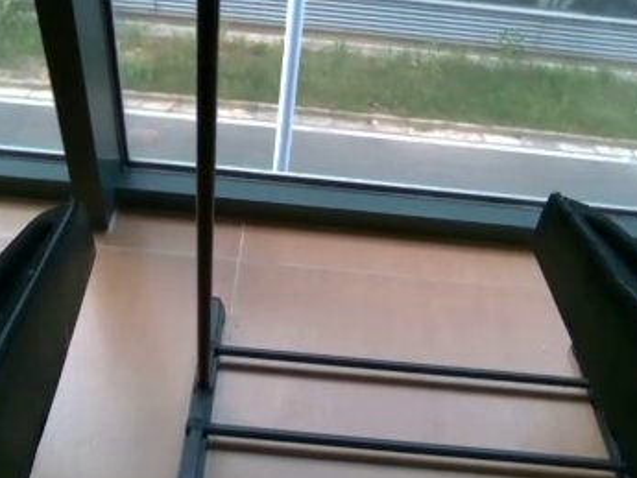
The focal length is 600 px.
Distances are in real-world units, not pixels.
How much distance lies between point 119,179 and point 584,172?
3.599ft

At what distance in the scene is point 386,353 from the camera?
1123 mm

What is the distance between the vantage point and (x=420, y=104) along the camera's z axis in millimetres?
1395

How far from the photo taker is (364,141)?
143.9cm

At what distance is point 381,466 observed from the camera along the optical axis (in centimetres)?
96.9

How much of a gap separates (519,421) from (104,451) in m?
0.695

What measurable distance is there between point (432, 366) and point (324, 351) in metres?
0.196

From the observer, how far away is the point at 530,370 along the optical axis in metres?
1.144

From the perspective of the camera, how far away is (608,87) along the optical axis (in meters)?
1.378

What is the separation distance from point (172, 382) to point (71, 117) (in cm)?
51.5

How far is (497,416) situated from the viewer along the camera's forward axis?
3.485 feet

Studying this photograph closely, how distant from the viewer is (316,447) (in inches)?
38.46

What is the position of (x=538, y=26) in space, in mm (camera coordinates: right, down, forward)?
(450, -438, 1281)

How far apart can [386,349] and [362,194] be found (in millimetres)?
378

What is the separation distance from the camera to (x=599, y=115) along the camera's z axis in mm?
1422

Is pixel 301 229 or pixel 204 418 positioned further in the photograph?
pixel 301 229

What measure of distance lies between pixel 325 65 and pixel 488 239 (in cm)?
51.9

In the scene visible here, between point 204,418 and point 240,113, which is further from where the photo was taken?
point 240,113

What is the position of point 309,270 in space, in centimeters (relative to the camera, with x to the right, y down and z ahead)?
(-2.1, 6.4, 124.2)

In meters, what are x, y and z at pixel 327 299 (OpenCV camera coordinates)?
(0.016, 0.119, 1.192)
